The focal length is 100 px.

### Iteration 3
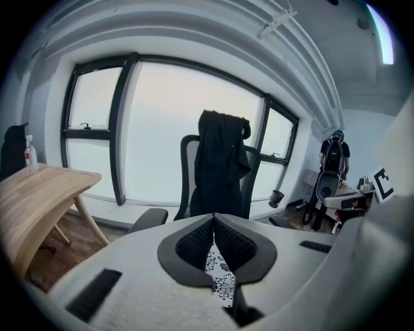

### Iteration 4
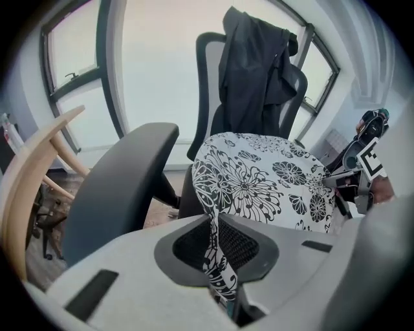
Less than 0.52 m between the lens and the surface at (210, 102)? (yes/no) yes
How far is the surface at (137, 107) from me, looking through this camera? Around 0.618 m.
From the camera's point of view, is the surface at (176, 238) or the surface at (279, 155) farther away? Probably the surface at (279, 155).
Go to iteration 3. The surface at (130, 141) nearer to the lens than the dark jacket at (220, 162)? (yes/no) no
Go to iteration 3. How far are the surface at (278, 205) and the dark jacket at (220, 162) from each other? ~1.601 m
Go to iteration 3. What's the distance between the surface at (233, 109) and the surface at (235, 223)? I get 1.142 m.
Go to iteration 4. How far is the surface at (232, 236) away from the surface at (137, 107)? Approximately 0.969 m.
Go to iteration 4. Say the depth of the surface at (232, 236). The depth is 0.077 m.
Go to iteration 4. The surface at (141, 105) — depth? Its depth is about 0.622 m.
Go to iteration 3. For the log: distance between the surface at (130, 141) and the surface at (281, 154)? roughly 2.036 m
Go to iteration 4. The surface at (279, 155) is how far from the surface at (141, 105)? Roughly 0.945 m in a straight line.
